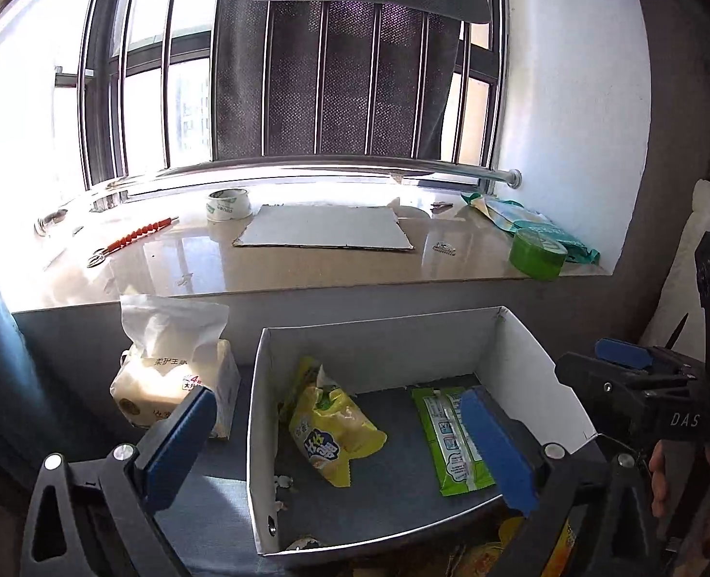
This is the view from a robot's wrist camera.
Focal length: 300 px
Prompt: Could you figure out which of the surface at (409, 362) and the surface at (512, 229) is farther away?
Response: surface at (512, 229)

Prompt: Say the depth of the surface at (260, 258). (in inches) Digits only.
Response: 15.7

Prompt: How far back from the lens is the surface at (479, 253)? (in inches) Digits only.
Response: 18.8

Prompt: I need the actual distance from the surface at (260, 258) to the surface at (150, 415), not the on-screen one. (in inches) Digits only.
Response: 9.9

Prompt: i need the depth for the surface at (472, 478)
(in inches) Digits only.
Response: 9.8

